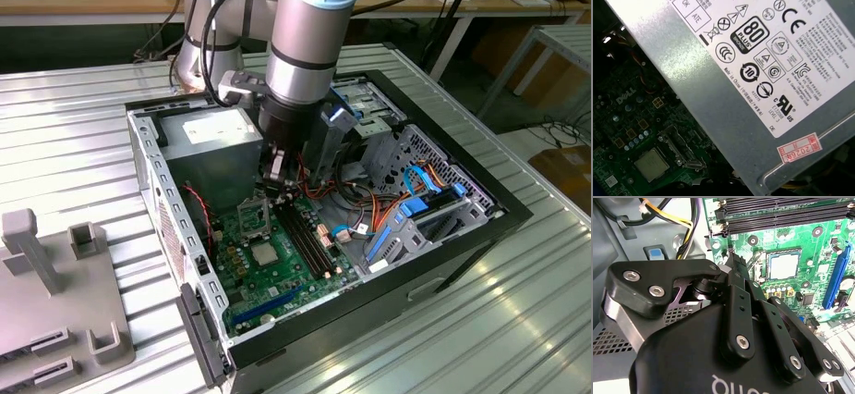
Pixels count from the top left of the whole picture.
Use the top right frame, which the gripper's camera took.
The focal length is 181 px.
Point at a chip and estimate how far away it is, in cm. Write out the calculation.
Location: (651, 164)
Edges: (643, 154), (660, 176)
Size in pixels = sqrt((660 - 643)^2 + (176 - 154)^2) = 28 px
True size ≈ 3.4 cm
Depth = focal length * true size / size in pixels = 181 * 3.4 / 28 = 22.0 cm
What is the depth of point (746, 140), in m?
0.066
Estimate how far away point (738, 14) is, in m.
0.063
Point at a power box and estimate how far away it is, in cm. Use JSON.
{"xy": [746, 91], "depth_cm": 6.5}
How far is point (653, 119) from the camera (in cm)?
21.2
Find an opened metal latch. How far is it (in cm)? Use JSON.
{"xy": [678, 150], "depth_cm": 21.3}
